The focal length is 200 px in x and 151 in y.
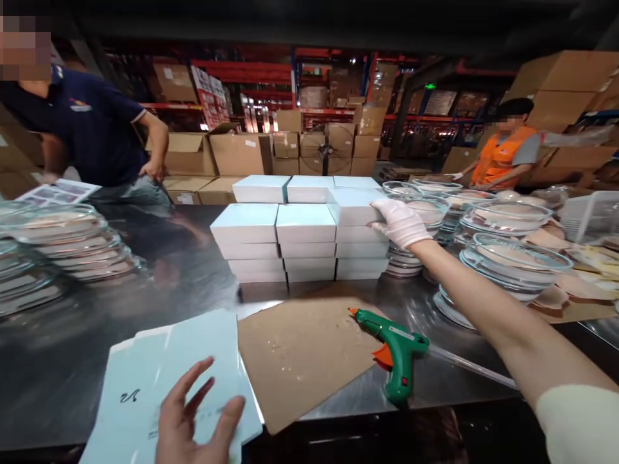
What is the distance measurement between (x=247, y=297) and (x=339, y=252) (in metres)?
0.326

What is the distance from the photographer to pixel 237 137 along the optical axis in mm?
1515

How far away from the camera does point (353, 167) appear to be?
2.508 meters

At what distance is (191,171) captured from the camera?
4.950 feet

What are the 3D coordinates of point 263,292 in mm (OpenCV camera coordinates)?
(-131, 230, 595)

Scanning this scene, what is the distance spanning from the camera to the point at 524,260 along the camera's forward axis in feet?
1.400

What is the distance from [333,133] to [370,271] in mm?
2436

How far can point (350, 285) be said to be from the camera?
0.569 m

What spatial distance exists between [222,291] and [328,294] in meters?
0.285

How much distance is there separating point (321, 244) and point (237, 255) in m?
0.200

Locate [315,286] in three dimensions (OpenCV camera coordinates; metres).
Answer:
(0.019, 0.202, 0.571)

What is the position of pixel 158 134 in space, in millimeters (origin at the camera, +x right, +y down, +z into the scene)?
(-581, -499, 836)

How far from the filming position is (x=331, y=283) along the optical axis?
1.889 ft

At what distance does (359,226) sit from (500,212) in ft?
1.143

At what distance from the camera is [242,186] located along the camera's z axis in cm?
52.1

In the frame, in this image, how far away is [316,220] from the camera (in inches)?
17.34

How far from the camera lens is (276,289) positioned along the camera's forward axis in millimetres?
592
